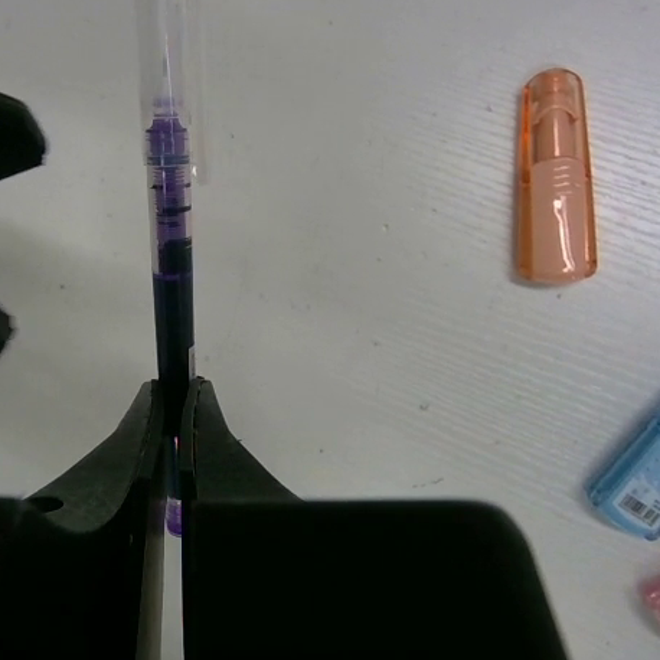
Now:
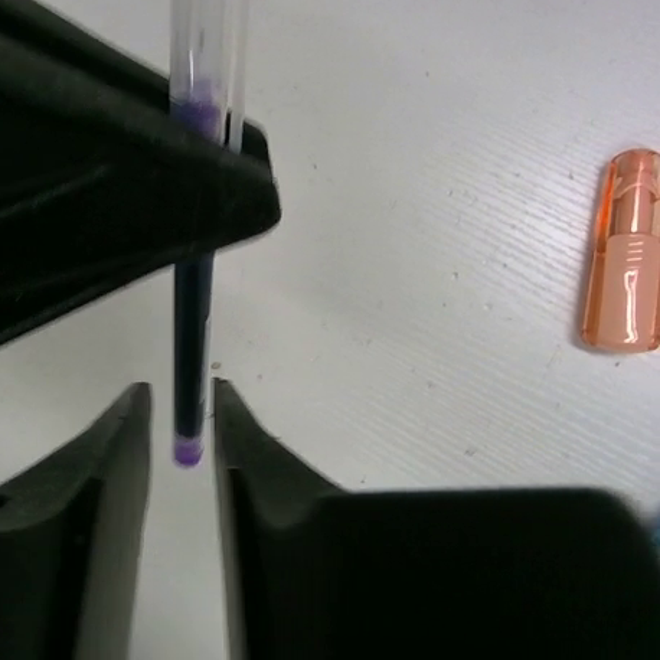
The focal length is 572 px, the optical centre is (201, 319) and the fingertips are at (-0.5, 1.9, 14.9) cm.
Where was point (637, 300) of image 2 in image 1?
[569, 227]
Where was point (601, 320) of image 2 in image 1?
[536, 253]
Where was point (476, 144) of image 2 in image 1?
[388, 88]
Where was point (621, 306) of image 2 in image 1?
[554, 235]
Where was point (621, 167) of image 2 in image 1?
[536, 91]
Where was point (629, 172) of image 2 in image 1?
[543, 94]
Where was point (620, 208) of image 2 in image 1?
[540, 133]
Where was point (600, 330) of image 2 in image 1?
[536, 263]
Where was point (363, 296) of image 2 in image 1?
[297, 261]
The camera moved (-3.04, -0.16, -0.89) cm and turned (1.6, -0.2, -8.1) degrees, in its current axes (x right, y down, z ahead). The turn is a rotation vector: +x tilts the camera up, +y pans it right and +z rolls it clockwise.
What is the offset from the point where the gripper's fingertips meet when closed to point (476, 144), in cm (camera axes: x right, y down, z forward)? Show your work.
Same point in image 1: (388, 88)
Lens distortion: small
Corrected for the turn = (388, 88) rotated by (-1.6, 0.2, 8.1) degrees = (418, 134)
Shift in x = 418 - 476 = -58 px
Pixels from centre = 418 - 201 = 217 px
Depth = (focal length · move right - pixels from centre · move ahead) / shift = (572 · (-3.04) - 217 · (-0.89)) / (-58) = (-1738.88 - (-193.13)) / (-58) = -1545.75 / (-58) = 26.7 cm
Right of the camera ≈ 13.0 cm
Down from the camera ≈ -8.3 cm
From the fingertips = (right, down, depth) - fingertips = (13.0, -8.3, 26.7) - (-0.5, 1.9, 14.9) = (13.5, -10.2, 11.8) cm
If I closed now, would that point be between the fingertips? no
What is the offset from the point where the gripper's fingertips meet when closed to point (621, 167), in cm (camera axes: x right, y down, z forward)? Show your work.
Same point in image 1: (536, 91)
Lens distortion: small
Corrected for the turn = (536, 91) rotated by (-1.6, 0.2, 8.1) degrees = (563, 158)
Shift in x = 563 - 621 = -58 px
Pixels from centre = 563 - 201 = 362 px
Depth = (focal length · move right - pixels from centre · move ahead) / shift = (572 · (-3.04) - 362 · (-0.89)) / (-58) = (-1738.88 - (-322.18)) / (-58) = -1416.7 / (-58) = 24.4 cm
Right of the camera ≈ 18.2 cm
Down from the camera ≈ -6.6 cm
From the fingertips = (right, down, depth) - fingertips = (18.2, -6.6, 24.4) - (-0.5, 1.9, 14.9) = (18.7, -8.5, 9.5) cm
If I closed now, would that point be between the fingertips? no
